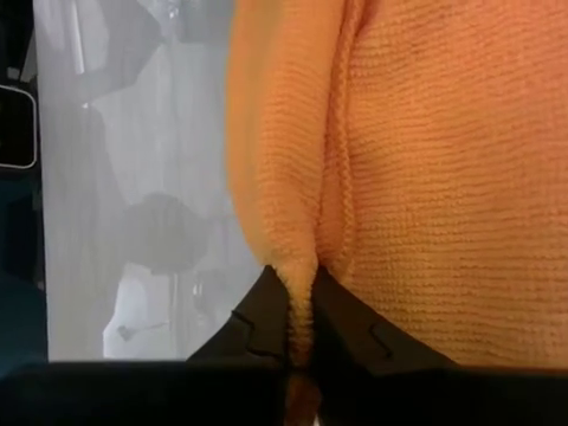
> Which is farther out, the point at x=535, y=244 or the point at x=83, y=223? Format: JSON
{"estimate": "point at x=83, y=223"}
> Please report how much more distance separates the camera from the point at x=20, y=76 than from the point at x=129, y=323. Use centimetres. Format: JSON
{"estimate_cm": 4.3}
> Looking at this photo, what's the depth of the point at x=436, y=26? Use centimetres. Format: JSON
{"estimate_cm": 9.8}
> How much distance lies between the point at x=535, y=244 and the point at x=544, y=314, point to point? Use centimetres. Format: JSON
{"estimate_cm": 1.5}
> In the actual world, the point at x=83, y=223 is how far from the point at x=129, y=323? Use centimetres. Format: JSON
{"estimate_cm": 5.6}
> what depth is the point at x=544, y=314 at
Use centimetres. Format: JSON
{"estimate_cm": 8.5}
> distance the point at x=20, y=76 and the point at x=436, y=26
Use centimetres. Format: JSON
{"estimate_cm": 21.4}
